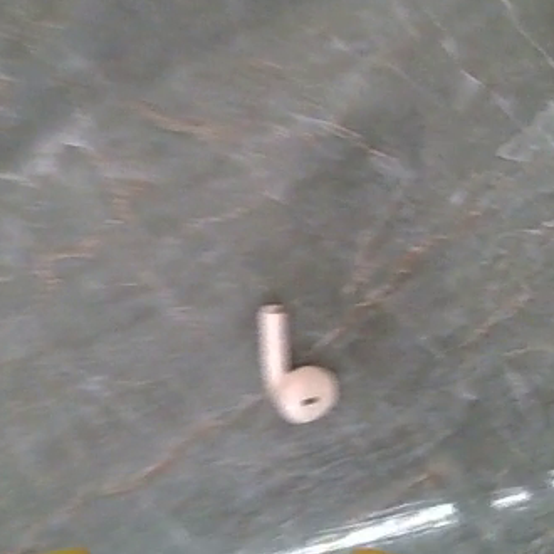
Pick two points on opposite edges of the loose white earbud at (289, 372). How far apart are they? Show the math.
Real size ≈ 3.0 cm
Edge pixels: (257, 329), (323, 416)
Size in the image = √((323 - 257)² + (416 - 329)²) = 109 px
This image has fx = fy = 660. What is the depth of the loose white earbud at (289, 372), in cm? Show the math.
Distance = focal length · real size / size in the image = 660 · 3.0 / 109 = 18.2 cm
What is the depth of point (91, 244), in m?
0.189
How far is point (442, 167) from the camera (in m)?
0.164
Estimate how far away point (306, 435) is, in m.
0.190
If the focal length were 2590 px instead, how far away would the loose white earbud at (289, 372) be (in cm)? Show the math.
Distance = focal length · real size / size in the image = 2590 · 3.0 / 109 = 71.3 cm
